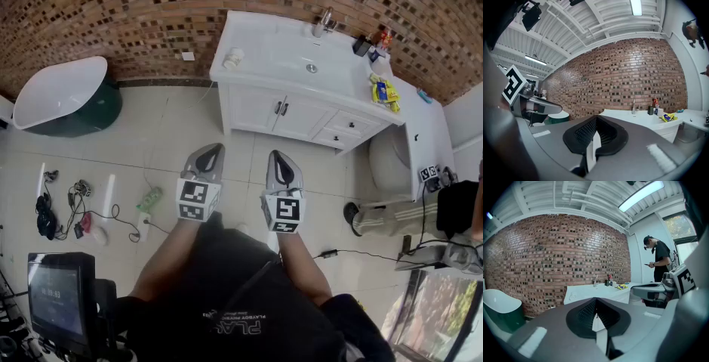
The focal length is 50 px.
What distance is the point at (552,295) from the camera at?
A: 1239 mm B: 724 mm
B
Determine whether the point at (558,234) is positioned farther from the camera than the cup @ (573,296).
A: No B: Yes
B
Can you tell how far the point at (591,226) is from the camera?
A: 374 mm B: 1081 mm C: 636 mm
B
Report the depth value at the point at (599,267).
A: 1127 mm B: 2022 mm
A
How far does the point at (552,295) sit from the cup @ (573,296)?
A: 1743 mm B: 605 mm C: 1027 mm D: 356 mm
B
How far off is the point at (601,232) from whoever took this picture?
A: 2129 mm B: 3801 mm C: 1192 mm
C
